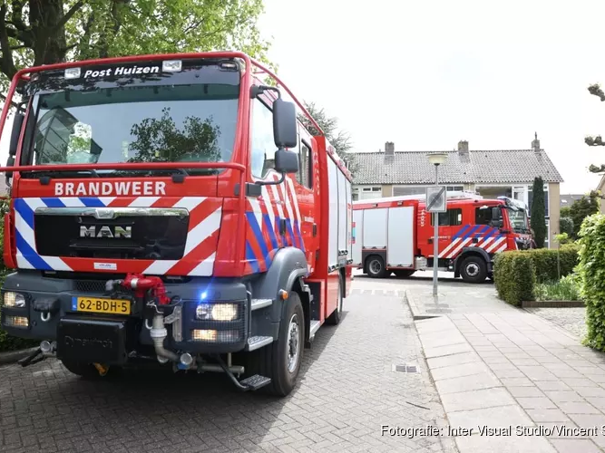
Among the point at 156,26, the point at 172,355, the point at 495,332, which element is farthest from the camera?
the point at 156,26

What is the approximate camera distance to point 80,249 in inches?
151

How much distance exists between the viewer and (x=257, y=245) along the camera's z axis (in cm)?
387

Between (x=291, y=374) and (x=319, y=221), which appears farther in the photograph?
(x=319, y=221)

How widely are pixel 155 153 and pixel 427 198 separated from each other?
28.6ft

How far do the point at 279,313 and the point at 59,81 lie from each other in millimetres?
2707

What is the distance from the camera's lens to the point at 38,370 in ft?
17.5

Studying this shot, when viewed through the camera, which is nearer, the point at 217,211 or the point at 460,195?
the point at 217,211

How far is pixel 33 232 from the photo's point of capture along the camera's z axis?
3965 millimetres

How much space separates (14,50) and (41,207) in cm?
1034

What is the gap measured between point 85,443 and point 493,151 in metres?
43.9

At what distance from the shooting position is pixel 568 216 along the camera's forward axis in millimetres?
41805

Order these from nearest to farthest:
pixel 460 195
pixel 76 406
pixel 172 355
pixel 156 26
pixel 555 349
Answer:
pixel 172 355 < pixel 76 406 < pixel 555 349 < pixel 156 26 < pixel 460 195

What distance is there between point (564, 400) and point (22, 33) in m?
11.4

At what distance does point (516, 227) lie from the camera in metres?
16.3

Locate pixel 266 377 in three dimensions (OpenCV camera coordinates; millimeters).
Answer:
(-307, 1283, 4167)

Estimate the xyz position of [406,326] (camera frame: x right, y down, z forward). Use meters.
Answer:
(1.82, 1.74, 8.48)

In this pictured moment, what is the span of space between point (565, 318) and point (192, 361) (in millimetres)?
6905

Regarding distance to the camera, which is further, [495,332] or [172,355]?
[495,332]

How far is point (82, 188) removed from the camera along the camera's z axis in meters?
3.77

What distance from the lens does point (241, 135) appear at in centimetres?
369

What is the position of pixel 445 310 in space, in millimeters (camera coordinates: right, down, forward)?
(2773, 1623, 9416)

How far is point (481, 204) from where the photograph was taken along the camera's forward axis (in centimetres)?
1648
